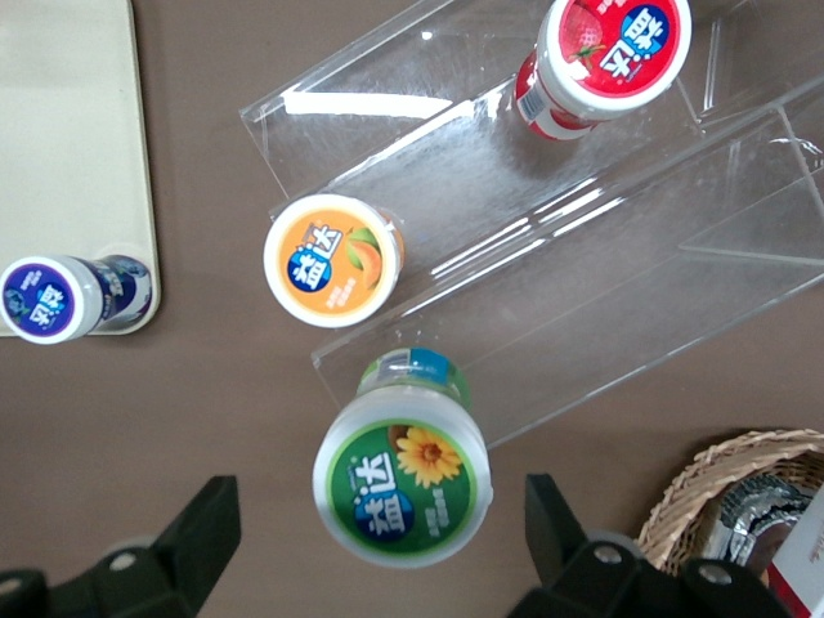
Input: If this photo were rotated a quarter turn anticlockwise, which part would the cream tray at pixel (71, 128) end up in, top or bottom?
Output: bottom
Input: If the cream tray at pixel (71, 128) must end up exactly halfway across the photo, which way does it travel, right or left?
Output: right
Input: Should a planner that only sees the right half of the picture be able to grasp the wicker basket at pixel (704, 484)?
Output: yes
